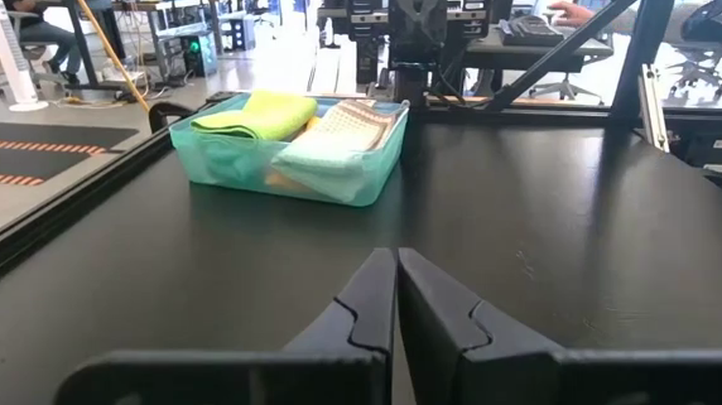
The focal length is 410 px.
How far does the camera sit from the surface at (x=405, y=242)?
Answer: Roughly 38.2 centimeters from the viewpoint.
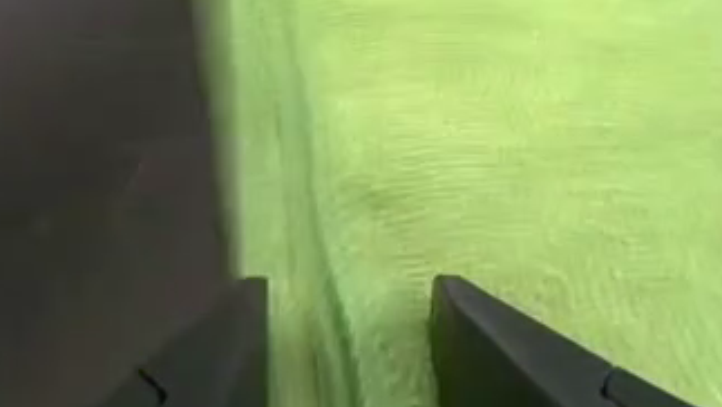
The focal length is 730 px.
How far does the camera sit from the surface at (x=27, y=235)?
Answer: Roughly 13.0 centimeters from the viewpoint.
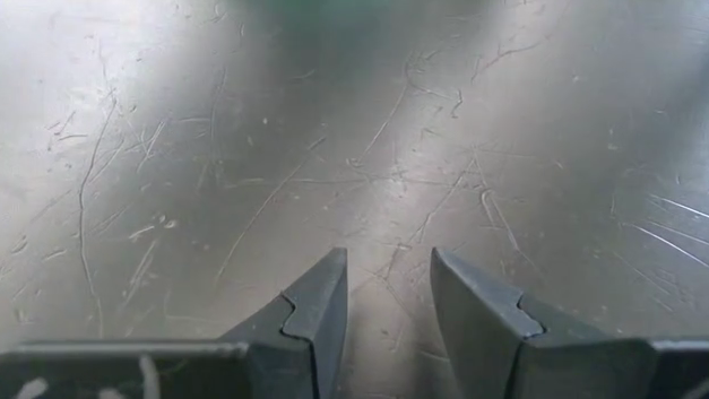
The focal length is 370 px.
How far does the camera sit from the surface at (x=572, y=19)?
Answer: Roughly 21.1 centimeters from the viewpoint.
